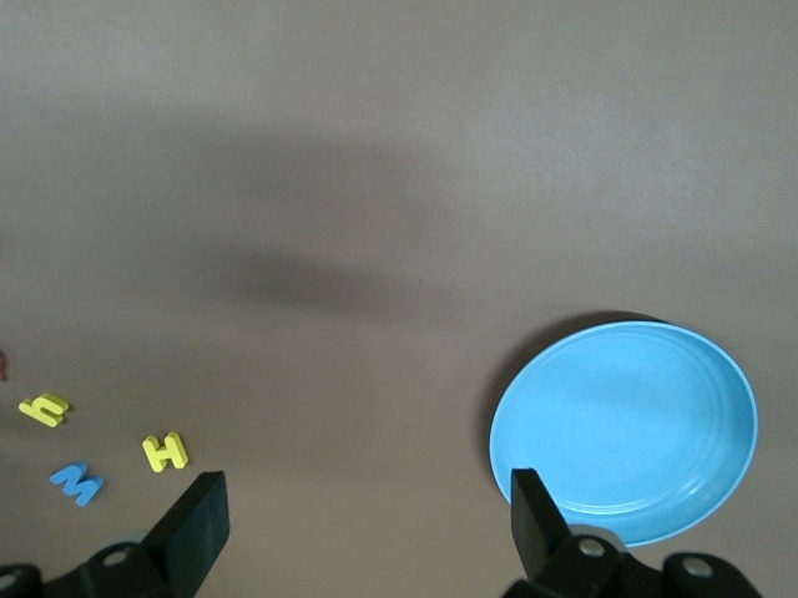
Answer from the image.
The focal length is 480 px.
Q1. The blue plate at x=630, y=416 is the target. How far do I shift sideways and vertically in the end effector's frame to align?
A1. 19.3 cm right and 5.6 cm down.

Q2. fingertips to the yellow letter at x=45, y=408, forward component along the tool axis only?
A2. 23.3 cm.

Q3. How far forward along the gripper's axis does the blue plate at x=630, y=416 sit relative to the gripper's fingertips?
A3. 20.7 cm.

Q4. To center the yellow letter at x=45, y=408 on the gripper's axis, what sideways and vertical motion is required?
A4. 28.5 cm left and 5.7 cm down.

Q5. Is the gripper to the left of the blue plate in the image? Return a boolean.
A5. True

